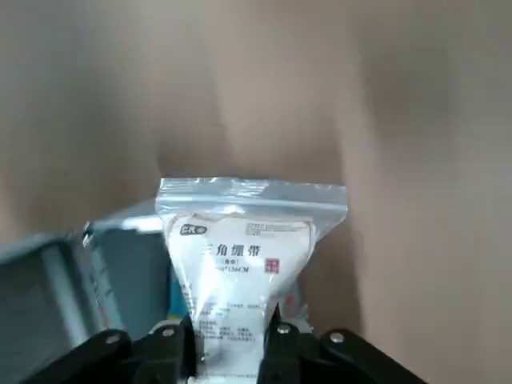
I wonder if pixel (318, 142) is further away from the camera than the gauze at (241, 264). (yes/no)

Yes.

What's the range from the camera to pixel (233, 291)? Give it in inches. Roughly is fine.

4

Please tell me the depth of pixel (336, 280) as seen from the camera. Give it in inches. Roughly is fine.

14

Range to pixel (312, 103)? Give it in inches. Roughly is fine.

12

Based on this photo, what's the distance between the gauze at (241, 264) and pixel (318, 142)? Give it in inches. Roughly is fine.

9

